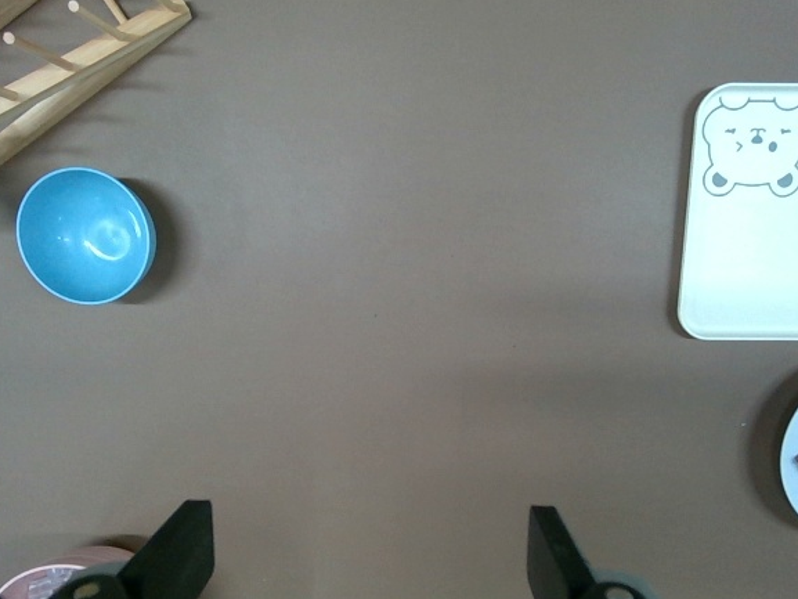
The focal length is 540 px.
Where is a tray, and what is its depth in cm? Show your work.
Location: (762, 262)
Endpoints: (760, 85), (760, 338)
Span in pixels = 338 - 85 = 253 px
Physical span ~ 26.7 cm
Distance from the camera = focal length * physical span / span in pixels = 540 * 26.7 / 253 = 57.0 cm
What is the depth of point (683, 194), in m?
0.570
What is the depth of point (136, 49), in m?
0.529
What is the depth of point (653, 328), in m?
0.594
